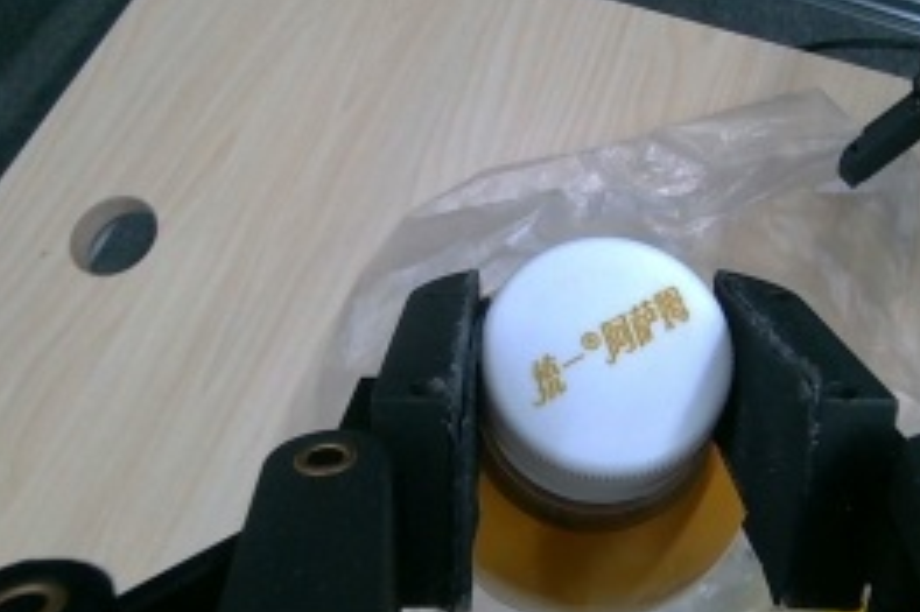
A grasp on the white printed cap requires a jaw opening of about 0.030 meters.
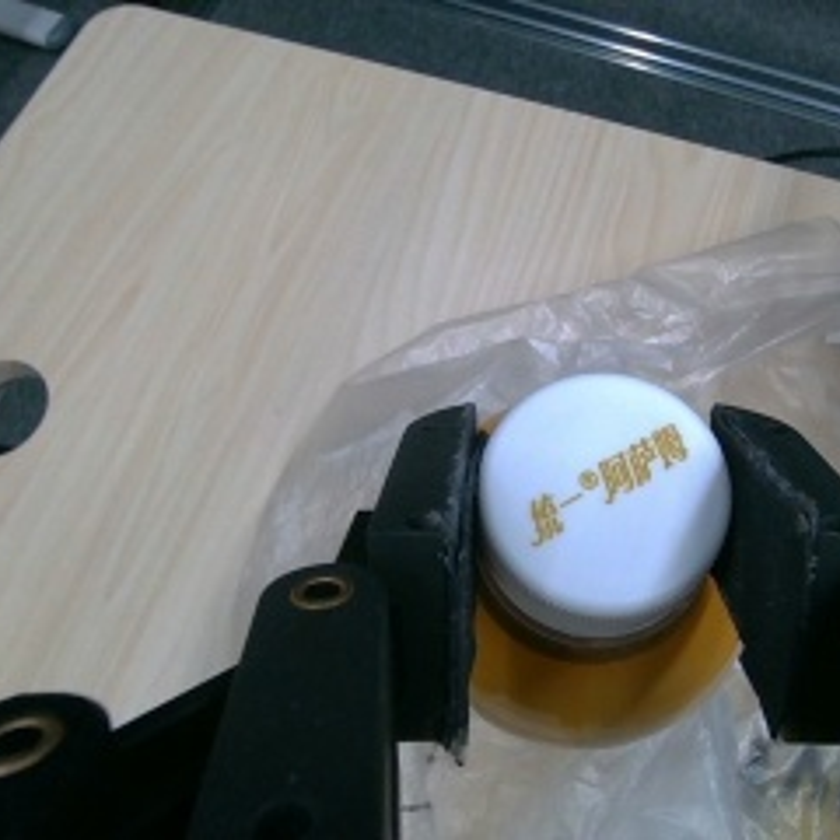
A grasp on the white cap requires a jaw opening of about 0.030 meters.
